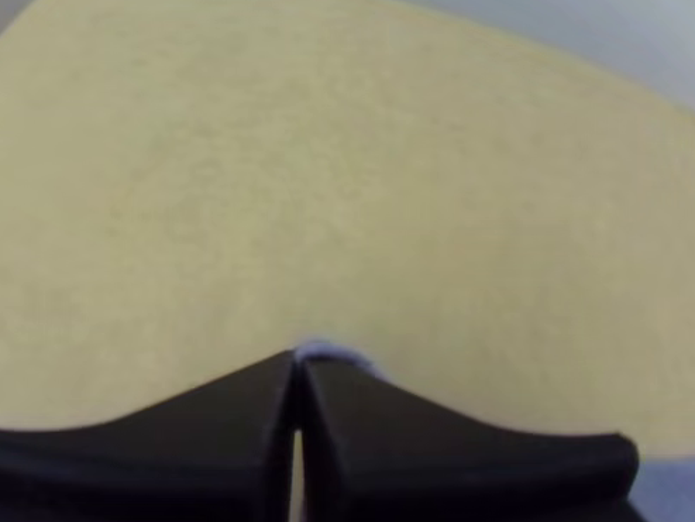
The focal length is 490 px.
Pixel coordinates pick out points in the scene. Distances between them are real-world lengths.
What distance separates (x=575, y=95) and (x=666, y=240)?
0.449 ft

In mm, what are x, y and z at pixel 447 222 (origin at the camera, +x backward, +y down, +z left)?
(-244, -19, -51)

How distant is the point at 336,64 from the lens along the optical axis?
295 millimetres

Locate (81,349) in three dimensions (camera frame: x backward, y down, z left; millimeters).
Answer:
(-173, 37, 106)

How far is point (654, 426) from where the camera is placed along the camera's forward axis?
20.6 cm

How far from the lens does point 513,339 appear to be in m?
0.22

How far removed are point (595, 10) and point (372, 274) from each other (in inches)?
16.12

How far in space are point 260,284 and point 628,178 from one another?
0.872ft

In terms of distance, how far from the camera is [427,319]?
0.697 ft

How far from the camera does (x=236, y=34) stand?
29.4cm

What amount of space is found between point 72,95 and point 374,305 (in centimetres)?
20.9

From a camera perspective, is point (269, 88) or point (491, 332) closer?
point (491, 332)

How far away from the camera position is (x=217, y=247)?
0.21 metres

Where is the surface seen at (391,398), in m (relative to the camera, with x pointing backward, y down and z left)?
(-0.073, 0.021, -0.007)

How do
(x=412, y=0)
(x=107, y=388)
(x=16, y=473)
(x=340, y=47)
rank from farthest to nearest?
(x=412, y=0), (x=340, y=47), (x=107, y=388), (x=16, y=473)

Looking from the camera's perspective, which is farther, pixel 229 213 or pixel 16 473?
pixel 229 213

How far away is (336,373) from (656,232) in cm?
28.8

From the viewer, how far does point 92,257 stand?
0.19 m

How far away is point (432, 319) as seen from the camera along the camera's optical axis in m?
0.21

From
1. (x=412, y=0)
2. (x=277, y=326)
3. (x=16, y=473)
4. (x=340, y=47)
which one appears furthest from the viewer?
(x=412, y=0)

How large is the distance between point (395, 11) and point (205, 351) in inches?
11.79

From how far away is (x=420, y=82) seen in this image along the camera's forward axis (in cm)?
30.1

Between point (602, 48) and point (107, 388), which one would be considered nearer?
point (107, 388)
